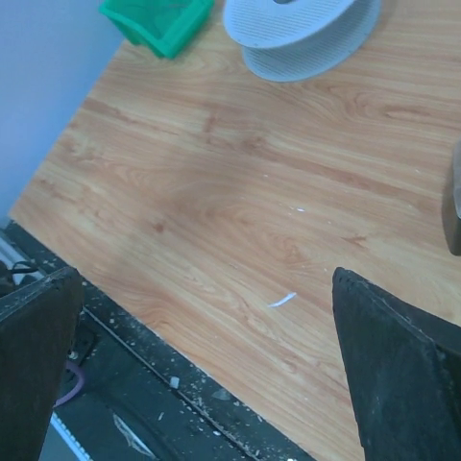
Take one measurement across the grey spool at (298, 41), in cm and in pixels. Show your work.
True size ≈ 16.5 cm
Edge pixels: (234, 41), (364, 41)
Size in the image = 364 - 234 = 130 px
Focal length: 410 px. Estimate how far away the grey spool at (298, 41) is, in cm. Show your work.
Depth = focal length * true size / size in the image = 410 * 16.5 / 130 = 52.0 cm
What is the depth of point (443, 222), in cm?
39.0
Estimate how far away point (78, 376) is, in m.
0.518
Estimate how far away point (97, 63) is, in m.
0.815
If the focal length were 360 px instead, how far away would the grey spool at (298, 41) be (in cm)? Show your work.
Depth = focal length * true size / size in the image = 360 * 16.5 / 130 = 45.7 cm
